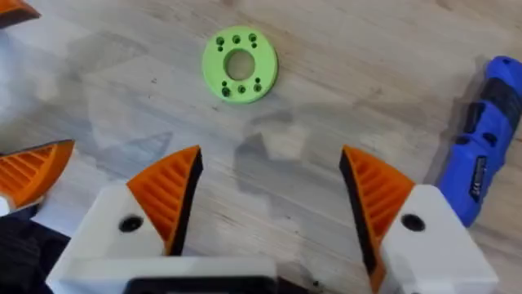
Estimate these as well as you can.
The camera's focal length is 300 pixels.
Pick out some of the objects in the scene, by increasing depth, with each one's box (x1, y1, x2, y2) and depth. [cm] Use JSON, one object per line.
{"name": "blue electric screwdriver", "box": [438, 56, 522, 226], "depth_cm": 32.4}
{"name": "green plastic ring", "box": [202, 26, 278, 104], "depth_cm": 34.9}

